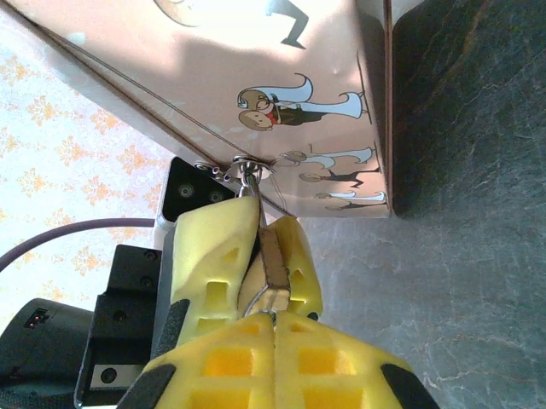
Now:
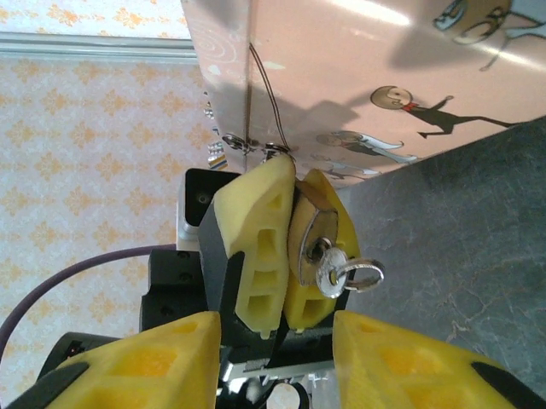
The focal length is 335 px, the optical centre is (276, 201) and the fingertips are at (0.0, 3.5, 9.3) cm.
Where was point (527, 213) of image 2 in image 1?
[528, 298]
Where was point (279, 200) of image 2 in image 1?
[235, 253]
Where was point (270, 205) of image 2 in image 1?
[224, 258]
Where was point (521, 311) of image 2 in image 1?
[499, 398]
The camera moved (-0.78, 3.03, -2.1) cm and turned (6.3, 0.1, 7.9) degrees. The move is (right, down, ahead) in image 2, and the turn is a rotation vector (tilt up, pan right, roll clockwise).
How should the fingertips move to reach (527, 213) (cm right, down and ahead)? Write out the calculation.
In image 1: (528, 298)
Lens distortion: small
Without the rotation = (528, 298) rotated by (-6.3, -0.1, -7.9) degrees = (549, 302)
Parallax in y = 302 - 213 = 89 px
Pixels from centre = 302 - 201 = 101 px
Depth = (focal length * move down - pixels from centre * move ahead) / parallax = (335 * 3.03 - 101 * (-2.1)) / 89 = (1015.05 - (-212.1)) / 89 = 1227.15 / 89 = 13.8 cm
Right of the camera ≈ 10.5 cm
Down from the camera ≈ 0.5 cm
Offset = (right, down, depth) - fingertips = (10.5, 0.5, 13.8) - (0.0, 3.5, 9.3) = (10.5, -3.0, 4.5) cm
Between the fingers? no
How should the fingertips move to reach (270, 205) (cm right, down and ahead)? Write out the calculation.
In image 1: (224, 258)
Lens distortion: small
Without the rotation = (224, 258) rotated by (-6.3, -0.1, -7.9) degrees = (233, 304)
Parallax in y = 304 - 205 = 99 px
Pixels from centre = 304 - 201 = 103 px
Depth = (focal length * move down - pixels from centre * move ahead) / parallax = (335 * 3.03 - 103 * (-2.1)) / 99 = (1015.05 - (-216.3)) / 99 = 1231.35 / 99 = 12.4 cm
Right of the camera = (x - centre x) * depth / focal length = (270 - 276) * 12.4 / 335 = -0.2 cm
Down from the camera = (y - centre y) * depth / focal length = (205 - 201) * 12.4 / 335 = 0.1 cm
Offset = (right, down, depth) - fingertips = (-0.2, 0.1, 12.4) - (0.0, 3.5, 9.3) = (-0.2, -3.4, 3.1) cm
Between the fingers? no
